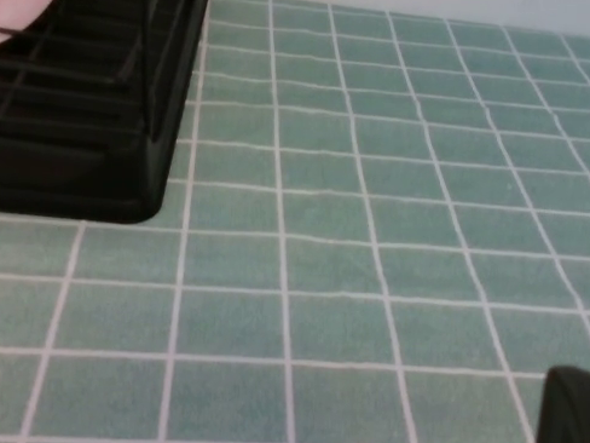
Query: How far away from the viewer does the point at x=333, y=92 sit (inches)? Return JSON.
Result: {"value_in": 20.1}
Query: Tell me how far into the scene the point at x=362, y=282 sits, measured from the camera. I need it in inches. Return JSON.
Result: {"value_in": 14.6}
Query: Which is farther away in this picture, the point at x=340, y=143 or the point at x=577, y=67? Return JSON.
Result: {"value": "point at x=577, y=67"}
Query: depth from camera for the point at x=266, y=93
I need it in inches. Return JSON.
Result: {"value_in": 19.5}
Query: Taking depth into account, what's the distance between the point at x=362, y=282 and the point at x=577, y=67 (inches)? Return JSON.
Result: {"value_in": 13.1}
